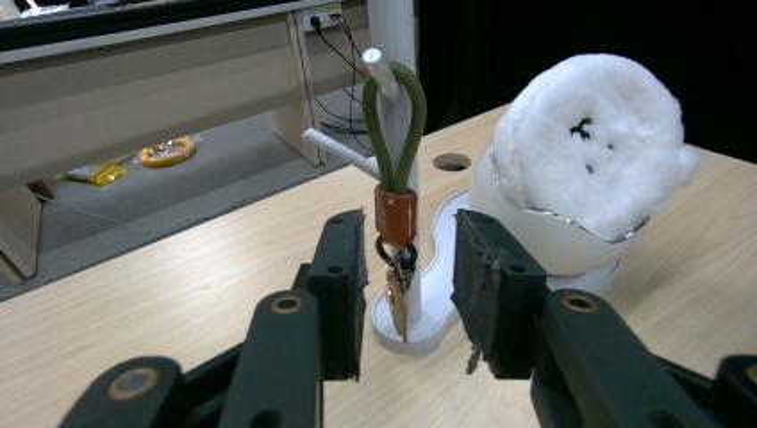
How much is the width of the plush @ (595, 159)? Looks like 12.8 cm.
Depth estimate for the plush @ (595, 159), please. Roughly 27.6 cm from the viewpoint.
